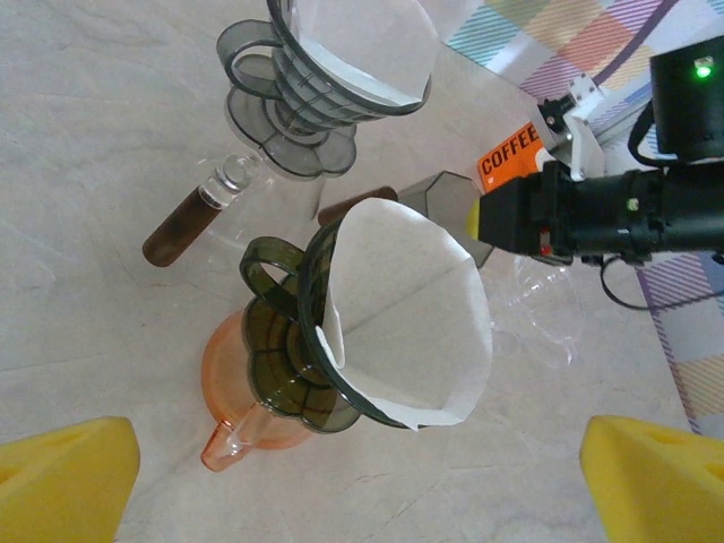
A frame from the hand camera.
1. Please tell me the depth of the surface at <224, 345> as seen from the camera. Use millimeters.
314 millimeters.
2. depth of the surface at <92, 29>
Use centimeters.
36.5 centimeters.
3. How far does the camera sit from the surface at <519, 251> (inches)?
13.0 inches.
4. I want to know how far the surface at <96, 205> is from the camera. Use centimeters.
31.3 centimeters.
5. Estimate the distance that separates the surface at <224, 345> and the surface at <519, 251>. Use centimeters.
22.5 centimeters.
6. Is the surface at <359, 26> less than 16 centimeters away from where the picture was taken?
No.
